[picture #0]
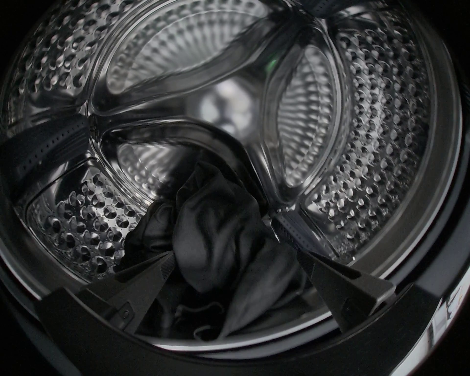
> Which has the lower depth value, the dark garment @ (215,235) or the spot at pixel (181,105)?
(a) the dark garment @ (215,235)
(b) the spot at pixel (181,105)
(a)
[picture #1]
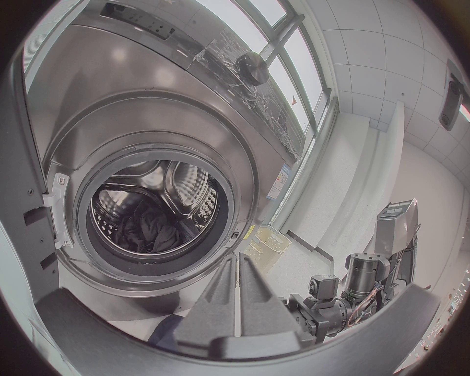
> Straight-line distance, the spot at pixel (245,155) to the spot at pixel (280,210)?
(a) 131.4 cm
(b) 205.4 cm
(b)
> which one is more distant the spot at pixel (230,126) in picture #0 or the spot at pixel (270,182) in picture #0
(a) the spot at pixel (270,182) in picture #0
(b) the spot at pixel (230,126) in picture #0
(a)
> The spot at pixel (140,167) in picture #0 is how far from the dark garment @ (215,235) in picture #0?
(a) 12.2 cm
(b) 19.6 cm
(b)
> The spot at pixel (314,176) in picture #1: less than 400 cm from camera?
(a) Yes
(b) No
(a)
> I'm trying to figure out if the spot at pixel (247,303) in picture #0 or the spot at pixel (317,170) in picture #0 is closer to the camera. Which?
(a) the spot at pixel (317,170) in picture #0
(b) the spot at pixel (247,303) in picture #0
(b)
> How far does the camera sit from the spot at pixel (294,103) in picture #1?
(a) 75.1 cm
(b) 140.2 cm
(b)
